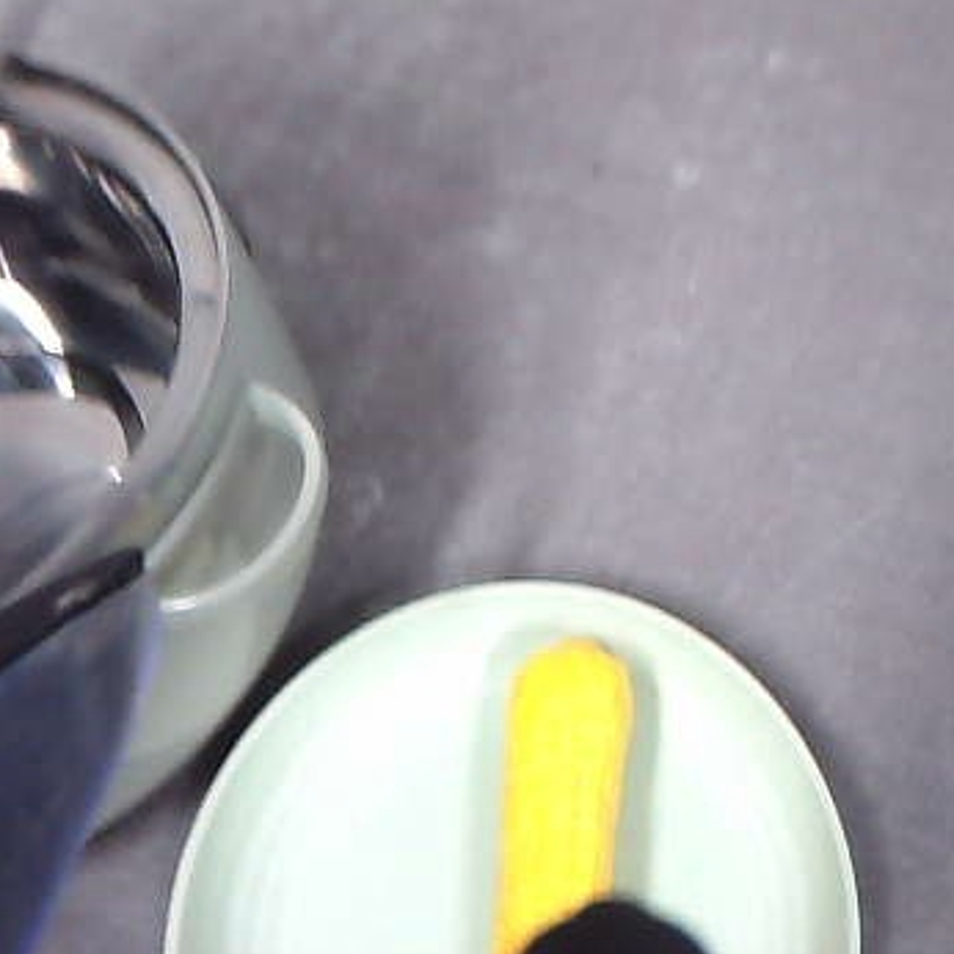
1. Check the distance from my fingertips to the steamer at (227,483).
23 centimeters
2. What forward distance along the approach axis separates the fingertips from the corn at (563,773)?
18 centimeters
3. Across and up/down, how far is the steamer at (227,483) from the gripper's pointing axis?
left: 10 centimeters; down: 9 centimeters
